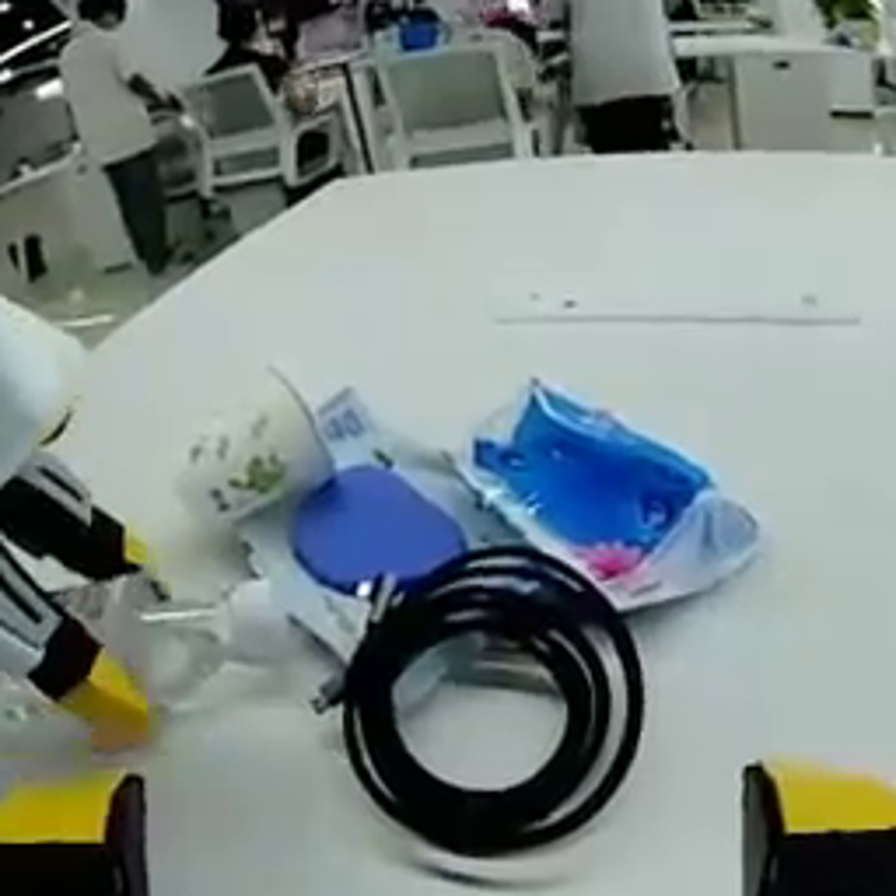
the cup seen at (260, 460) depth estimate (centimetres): 38
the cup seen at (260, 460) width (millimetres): 56
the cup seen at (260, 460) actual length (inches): 3
